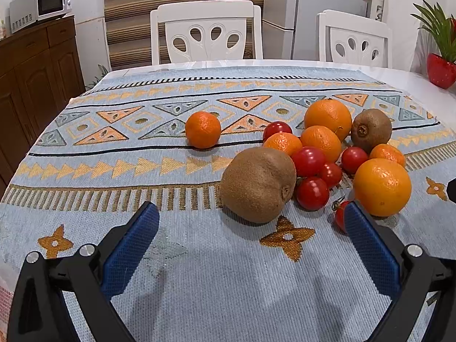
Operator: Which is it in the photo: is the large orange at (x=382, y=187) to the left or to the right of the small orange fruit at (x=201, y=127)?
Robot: right
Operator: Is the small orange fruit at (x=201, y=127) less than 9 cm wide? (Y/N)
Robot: Y
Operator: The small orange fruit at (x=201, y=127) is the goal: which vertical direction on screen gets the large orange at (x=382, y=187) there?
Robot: up
